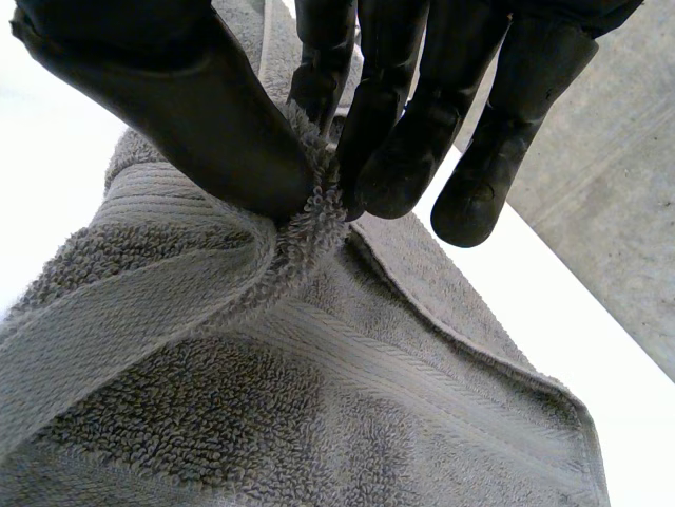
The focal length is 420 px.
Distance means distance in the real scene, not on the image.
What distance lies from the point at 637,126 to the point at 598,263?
0.662ft

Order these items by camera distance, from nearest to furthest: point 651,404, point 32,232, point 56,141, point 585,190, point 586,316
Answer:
1. point 32,232
2. point 56,141
3. point 651,404
4. point 586,316
5. point 585,190

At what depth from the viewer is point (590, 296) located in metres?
0.597

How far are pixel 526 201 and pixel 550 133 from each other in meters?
0.112

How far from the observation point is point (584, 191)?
62.8cm

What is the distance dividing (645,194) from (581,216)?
8.3cm

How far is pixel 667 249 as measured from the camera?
1.840ft

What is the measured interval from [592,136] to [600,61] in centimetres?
11.1

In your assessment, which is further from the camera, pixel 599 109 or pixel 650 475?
pixel 599 109

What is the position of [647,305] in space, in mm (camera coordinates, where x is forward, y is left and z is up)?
(574, -437, -78)

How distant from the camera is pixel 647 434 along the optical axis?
409 mm

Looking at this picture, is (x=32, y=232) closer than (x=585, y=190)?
Yes

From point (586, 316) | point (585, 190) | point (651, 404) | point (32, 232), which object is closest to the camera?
point (32, 232)

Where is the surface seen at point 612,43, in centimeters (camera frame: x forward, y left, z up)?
(60.7, -41.1, 30.4)

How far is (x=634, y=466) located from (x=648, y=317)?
0.285m

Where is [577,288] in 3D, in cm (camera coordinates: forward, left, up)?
(58.7, -34.7, -5.5)

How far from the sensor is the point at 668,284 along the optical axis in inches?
22.02

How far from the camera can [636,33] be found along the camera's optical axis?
0.587 meters

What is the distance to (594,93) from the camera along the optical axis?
0.620m

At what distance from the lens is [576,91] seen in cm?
63.7

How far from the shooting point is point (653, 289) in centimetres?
57.0

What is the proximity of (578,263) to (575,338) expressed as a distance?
0.670 feet

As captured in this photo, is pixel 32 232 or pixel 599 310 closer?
pixel 32 232
